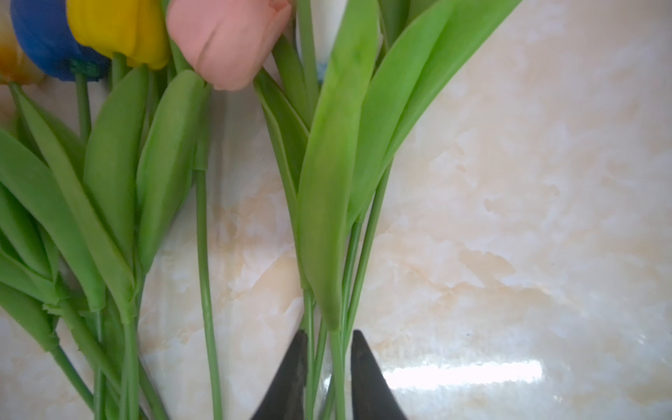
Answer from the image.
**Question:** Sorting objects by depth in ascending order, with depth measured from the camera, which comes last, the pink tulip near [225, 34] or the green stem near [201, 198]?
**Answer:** the green stem

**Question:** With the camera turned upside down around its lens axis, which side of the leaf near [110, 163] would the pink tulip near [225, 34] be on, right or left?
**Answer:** left

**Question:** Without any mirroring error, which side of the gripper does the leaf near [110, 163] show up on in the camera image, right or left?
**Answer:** left

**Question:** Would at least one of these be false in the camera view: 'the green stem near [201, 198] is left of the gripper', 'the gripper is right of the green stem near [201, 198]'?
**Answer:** no

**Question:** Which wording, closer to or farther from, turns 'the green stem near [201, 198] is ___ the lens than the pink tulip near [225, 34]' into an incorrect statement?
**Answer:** closer to

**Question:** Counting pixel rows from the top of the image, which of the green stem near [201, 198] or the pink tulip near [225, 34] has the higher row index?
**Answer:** the green stem

